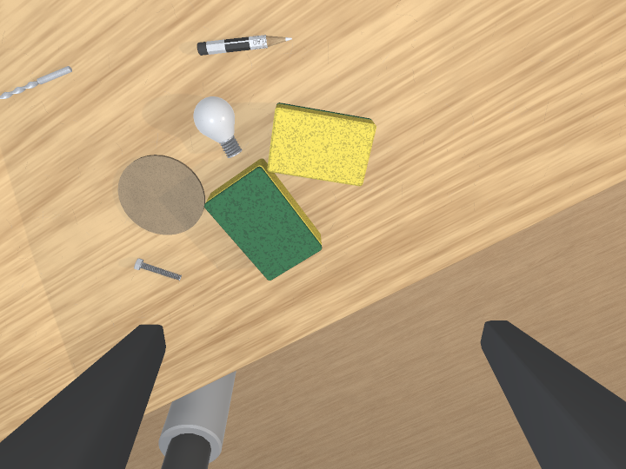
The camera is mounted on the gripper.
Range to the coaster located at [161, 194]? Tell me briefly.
Somewhere near 0.447 m.
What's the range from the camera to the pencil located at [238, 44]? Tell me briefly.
About 0.378 m.
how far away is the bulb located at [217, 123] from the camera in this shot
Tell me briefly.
About 0.383 m.
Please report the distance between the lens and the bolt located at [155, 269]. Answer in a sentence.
Its depth is about 0.482 m.
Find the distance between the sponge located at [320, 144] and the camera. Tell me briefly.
0.401 m from the camera.
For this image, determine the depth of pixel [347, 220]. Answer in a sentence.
Its depth is about 0.470 m.
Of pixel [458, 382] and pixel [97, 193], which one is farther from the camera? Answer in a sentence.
Pixel [458, 382] lies farther out.
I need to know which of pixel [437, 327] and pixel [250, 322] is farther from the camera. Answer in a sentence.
Pixel [437, 327] is the farther one.
